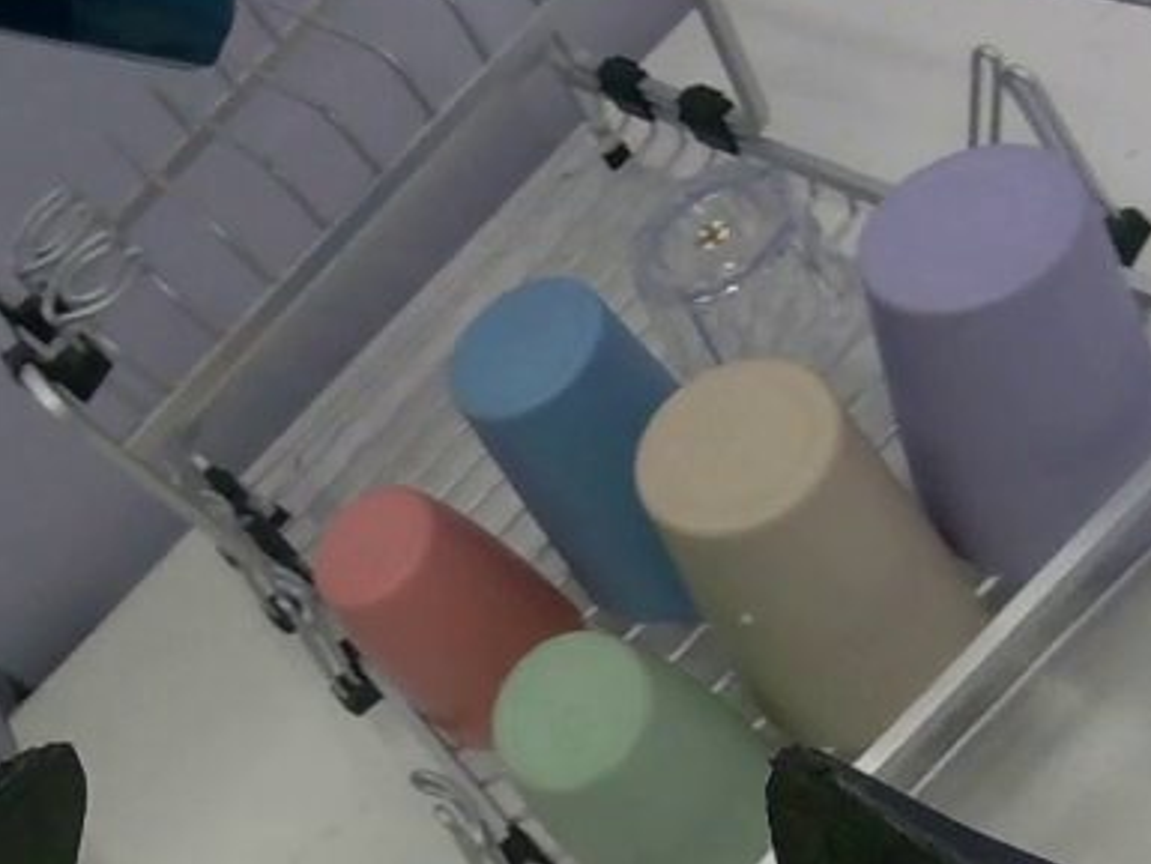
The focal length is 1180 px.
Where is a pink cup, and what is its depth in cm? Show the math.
Location: (437, 602)
Opposite edges: (382, 670), (488, 533)
Apparent size = sqrt((488 - 382)^2 + (670 - 533)^2) = 173 px
True size: about 6.4 cm
Distance from the camera = focal length * true size / apparent size = 1180 * 6.4 / 173 = 43.7 cm
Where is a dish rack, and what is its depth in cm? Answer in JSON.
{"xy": [384, 429], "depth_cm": 69.0}
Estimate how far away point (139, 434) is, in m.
0.452
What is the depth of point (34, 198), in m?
0.650
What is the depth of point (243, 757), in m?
0.634
